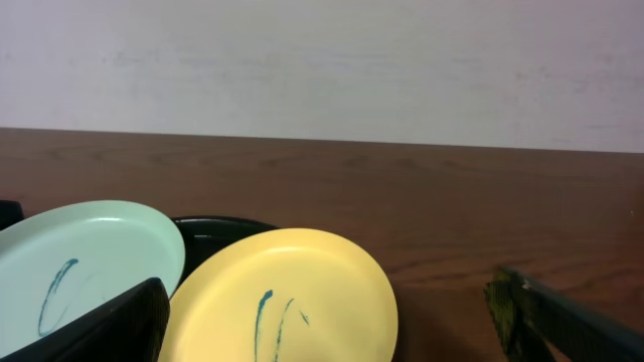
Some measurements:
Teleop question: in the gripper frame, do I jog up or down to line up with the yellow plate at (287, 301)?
down

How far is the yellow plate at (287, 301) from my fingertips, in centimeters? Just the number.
19.7

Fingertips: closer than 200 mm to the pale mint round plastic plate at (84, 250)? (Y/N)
N

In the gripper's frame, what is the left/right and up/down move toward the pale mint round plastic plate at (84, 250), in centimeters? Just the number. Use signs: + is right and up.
-23.2, -12.5

